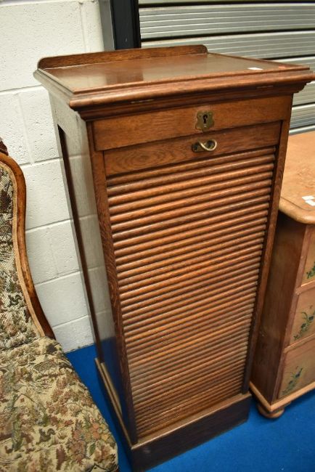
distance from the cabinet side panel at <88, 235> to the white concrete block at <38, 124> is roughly 45cm
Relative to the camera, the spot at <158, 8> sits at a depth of 166cm.
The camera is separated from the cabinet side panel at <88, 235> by 145cm.
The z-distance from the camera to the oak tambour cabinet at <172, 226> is 130cm.
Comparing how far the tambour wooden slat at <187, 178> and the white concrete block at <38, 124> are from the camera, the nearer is the tambour wooden slat.
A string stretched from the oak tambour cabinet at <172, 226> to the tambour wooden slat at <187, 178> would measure 12cm.
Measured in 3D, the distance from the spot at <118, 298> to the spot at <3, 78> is 75cm.
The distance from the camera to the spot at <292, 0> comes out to 194cm.
